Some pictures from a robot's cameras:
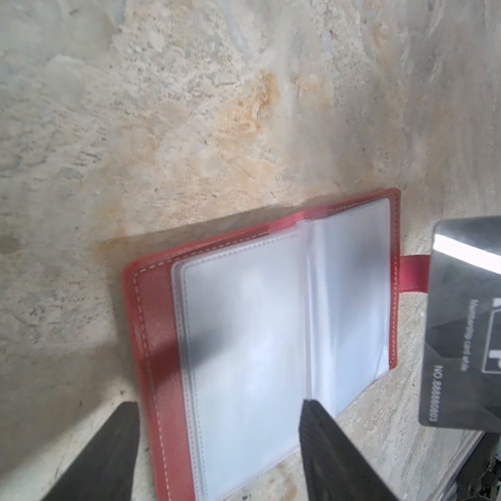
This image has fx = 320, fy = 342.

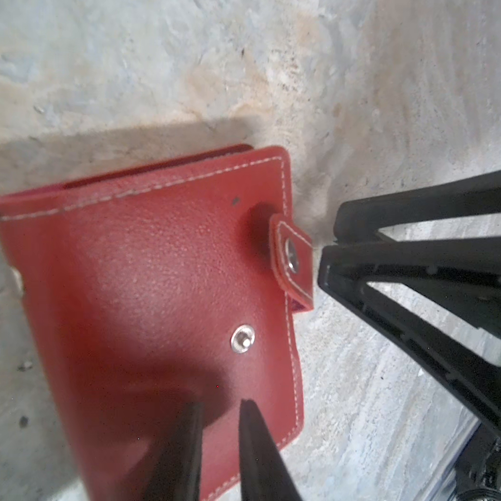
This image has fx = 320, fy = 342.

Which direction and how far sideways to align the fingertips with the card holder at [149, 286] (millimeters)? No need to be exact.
left: 19
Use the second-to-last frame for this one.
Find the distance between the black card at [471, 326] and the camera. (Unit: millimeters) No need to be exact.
136
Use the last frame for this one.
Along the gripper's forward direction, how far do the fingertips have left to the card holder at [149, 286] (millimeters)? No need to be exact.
12
